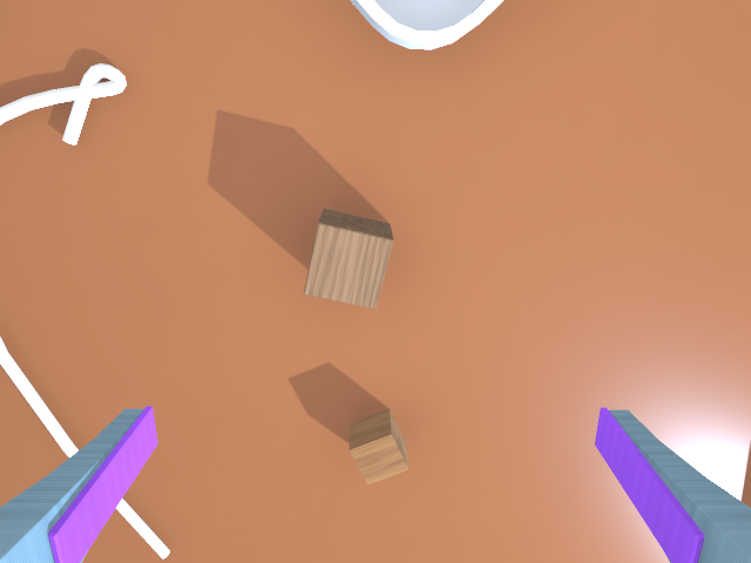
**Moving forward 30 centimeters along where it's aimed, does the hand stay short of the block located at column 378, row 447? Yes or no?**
no

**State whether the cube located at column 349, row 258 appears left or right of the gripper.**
left

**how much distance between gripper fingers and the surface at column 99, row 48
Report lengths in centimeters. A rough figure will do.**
19 centimeters

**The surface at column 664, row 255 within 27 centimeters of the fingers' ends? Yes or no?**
yes

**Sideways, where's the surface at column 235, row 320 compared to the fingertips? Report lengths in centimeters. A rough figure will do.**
left: 7 centimeters

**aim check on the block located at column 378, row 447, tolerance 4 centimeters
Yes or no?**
no

